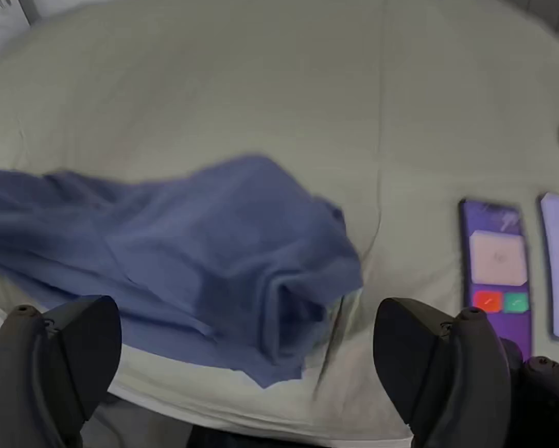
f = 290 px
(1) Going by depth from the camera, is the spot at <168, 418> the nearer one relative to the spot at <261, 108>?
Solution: yes
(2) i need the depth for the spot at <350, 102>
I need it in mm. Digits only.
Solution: 348
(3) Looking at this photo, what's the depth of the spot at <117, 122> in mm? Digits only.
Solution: 351
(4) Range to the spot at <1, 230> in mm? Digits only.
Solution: 224
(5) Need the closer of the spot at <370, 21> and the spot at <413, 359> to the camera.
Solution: spot at <413, 359>
